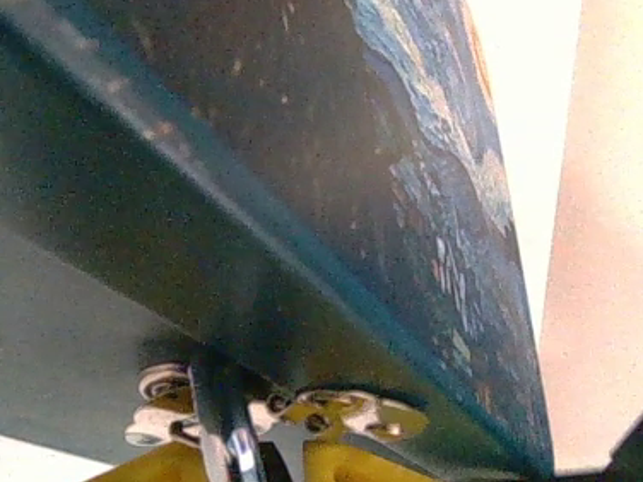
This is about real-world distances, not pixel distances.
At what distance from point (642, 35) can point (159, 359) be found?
71.3cm

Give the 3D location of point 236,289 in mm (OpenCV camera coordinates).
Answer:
(-7, 4, 59)

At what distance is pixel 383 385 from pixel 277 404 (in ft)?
0.043

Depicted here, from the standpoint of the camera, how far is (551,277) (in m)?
0.690

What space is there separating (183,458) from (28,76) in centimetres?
6.1

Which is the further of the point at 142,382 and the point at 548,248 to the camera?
the point at 548,248

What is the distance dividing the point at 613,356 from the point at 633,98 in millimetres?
248

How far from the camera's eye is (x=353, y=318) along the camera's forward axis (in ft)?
0.216

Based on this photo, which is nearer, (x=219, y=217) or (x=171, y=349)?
(x=219, y=217)

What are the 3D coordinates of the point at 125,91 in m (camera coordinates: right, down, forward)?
(-0.012, -0.009, 0.039)

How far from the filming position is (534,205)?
56.9 centimetres

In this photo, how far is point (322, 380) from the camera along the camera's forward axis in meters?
0.080

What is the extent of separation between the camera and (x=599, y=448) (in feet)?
2.162

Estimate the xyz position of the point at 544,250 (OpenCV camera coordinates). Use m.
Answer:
(0.195, 0.008, 0.614)

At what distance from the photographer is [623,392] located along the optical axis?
65.4 centimetres

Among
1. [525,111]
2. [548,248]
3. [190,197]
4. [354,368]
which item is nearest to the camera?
[190,197]

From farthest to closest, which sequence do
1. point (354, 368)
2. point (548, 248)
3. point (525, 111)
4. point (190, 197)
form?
point (548, 248) → point (525, 111) → point (354, 368) → point (190, 197)

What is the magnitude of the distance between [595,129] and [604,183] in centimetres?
5.5

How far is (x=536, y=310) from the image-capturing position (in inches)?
24.48

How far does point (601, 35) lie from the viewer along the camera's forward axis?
2.272ft

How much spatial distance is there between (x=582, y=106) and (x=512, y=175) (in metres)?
0.241

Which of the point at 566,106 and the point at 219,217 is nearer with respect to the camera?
the point at 219,217

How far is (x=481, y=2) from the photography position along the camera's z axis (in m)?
0.411
